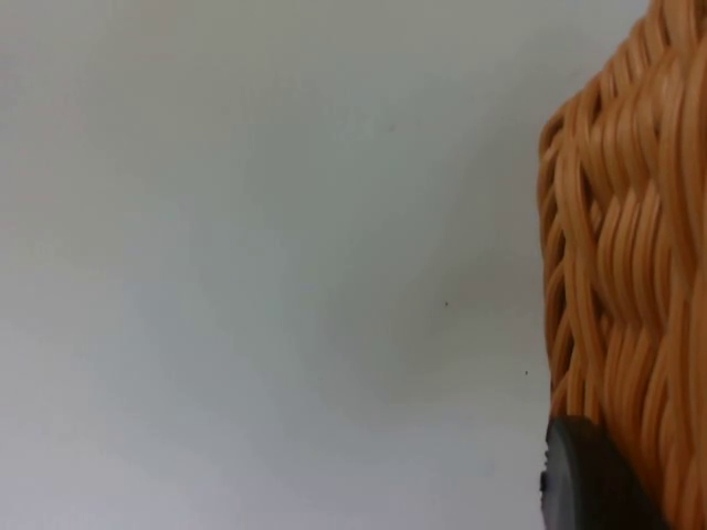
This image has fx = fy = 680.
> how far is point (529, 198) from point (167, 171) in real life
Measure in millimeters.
170
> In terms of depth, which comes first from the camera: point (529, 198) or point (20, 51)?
point (20, 51)
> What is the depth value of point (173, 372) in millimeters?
240
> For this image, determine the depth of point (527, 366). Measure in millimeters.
319
